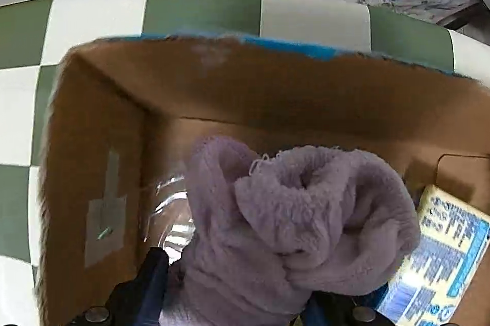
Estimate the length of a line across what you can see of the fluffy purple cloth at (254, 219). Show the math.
Actual span ≈ 6.0 cm
Endpoints: (196, 145), (311, 292)
Apparent span = √((311 − 196)² + (292 − 145)²) = 187 px
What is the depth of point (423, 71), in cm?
7.9
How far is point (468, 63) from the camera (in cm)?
18.2
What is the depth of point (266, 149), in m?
0.18
